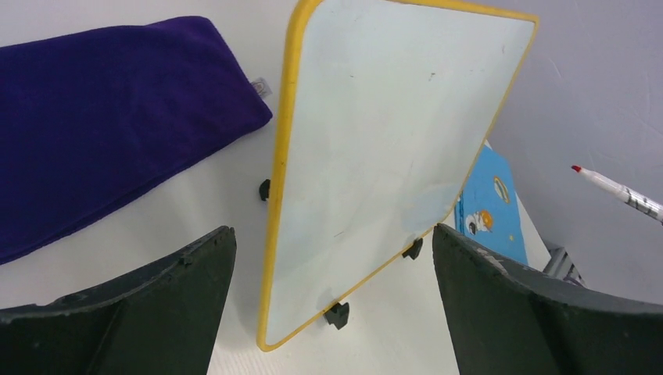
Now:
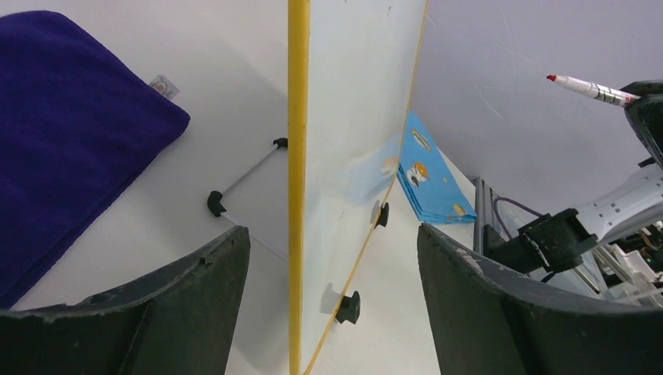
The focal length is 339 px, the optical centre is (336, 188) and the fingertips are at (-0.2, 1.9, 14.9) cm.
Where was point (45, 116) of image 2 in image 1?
[172, 93]
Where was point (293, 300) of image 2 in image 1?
[264, 282]
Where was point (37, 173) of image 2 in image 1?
[152, 132]
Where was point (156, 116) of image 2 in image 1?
[247, 108]
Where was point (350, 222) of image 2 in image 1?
[360, 237]
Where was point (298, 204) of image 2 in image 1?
[277, 203]
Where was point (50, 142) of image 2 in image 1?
[167, 113]
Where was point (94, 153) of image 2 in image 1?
[192, 127]
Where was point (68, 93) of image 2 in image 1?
[192, 79]
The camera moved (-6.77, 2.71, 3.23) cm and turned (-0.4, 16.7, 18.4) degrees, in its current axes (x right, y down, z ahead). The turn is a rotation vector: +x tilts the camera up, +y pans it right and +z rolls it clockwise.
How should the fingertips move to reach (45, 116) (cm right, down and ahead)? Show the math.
Match in image 1: (172, 93)
Lens distortion: small
Corrected for the turn = (172, 93) rotated by (0.4, -16.7, -18.4) degrees = (-4, 156)
Shift in x = -4 - 45 = -49 px
Pixels from centre = -4 - 336 = -340 px
Depth = (focal length * move right - pixels from centre * move ahead) / shift = (339 * (-6.77) - (-340) * 3.23) / (-49) = (-2295.03 - (-1098.2)) / (-49) = -1196.83 / (-49) = 24.4 cm
Right of the camera ≈ -21.2 cm
Down from the camera ≈ -5.3 cm
Offset = (right, down, depth) - fingertips = (-21.2, -5.3, 24.4) - (-0.2, 1.9, 14.9) = (-21.0, -7.2, 9.5) cm
Would the fingertips close on that exact spot? no
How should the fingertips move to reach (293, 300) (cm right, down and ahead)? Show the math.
Match in image 1: (264, 282)
Lens distortion: small
Corrected for the turn = (264, 282) rotated by (0.4, -16.7, -18.4) degrees = (191, 325)
Shift in x = 191 - 293 = -102 px
Pixels from centre = 191 - 336 = -145 px
Depth = (focal length * move right - pixels from centre * move ahead) / shift = (339 * (-6.77) - (-145) * 3.23) / (-102) = (-2295.03 - (-468.35)) / (-102) = -1826.68 / (-102) = 17.9 cm
Right of the camera = (x - centre x) * depth / focal length = (293 - 336) * 17.9 / 339 = -2.3 cm
Down from the camera = (y - centre y) * depth / focal length = (300 - 188) * 17.9 / 339 = 5.9 cm
Offset = (right, down, depth) - fingertips = (-2.3, 5.9, 17.9) - (-0.2, 1.9, 14.9) = (-2.1, 4.0, 3.0) cm
Would the fingertips close on that exact spot? no
